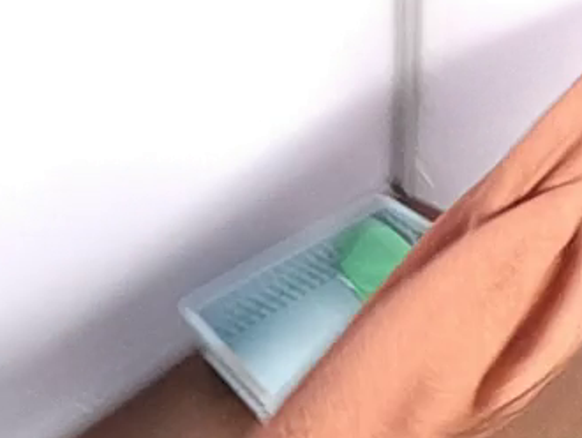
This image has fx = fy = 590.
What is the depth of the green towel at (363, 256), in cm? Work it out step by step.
Real size ≈ 7.9 cm
Endpoints: (345, 277), (390, 227)
Size in pixels = √((390 − 345)² + (277 − 227)²) = 67 px
Distance = focal length × real size ÷ size in pixels = 590 × 7.9 ÷ 67 = 69.6 cm
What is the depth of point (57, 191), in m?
0.507
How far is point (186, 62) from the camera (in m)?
0.539
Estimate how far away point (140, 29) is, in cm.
48.8
